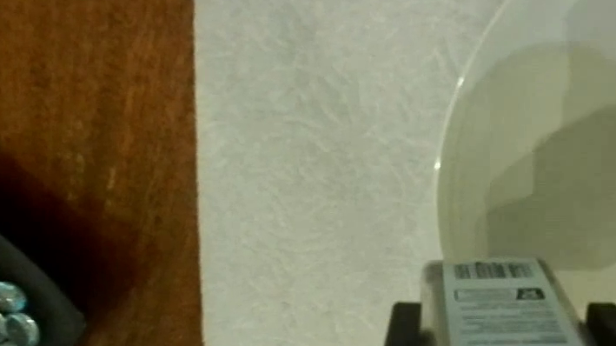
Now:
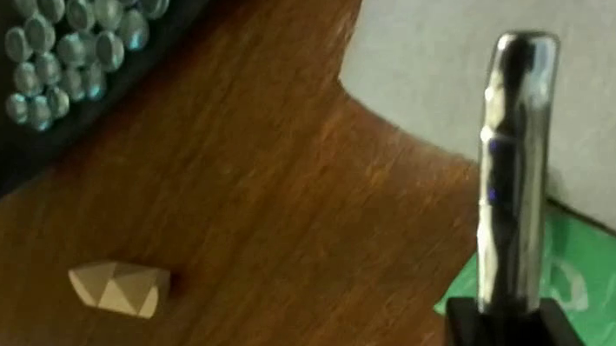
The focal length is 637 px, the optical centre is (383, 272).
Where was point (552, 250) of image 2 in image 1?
out of view
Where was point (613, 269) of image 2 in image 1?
out of view
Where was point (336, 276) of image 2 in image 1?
out of view
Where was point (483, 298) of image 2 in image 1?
moved
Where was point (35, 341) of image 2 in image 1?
out of view
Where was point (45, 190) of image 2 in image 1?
out of view
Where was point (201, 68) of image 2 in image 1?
out of view
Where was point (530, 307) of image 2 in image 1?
on the gripper
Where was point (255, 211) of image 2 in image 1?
out of view
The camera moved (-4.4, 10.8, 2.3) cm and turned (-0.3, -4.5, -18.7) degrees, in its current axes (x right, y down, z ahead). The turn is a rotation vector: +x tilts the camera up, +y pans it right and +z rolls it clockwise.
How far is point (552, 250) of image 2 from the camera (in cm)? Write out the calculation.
In image 1: out of view, so can't triangulate
Estimated depth ≈ 27.5 cm
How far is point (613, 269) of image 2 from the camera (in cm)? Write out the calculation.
In image 1: out of view, so can't triangulate
Estimated depth ≈ 26.3 cm
